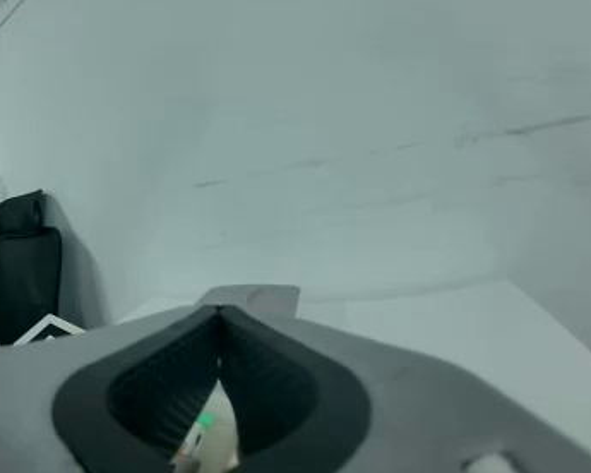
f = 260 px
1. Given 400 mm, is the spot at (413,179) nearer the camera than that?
nope
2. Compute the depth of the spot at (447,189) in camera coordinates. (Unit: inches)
21.3 in
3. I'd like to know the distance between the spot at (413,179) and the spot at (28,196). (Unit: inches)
48.5 in
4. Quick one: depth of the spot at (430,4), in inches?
16.8 in
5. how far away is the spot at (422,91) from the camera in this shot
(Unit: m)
0.491 m
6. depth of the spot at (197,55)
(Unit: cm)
50.5 cm
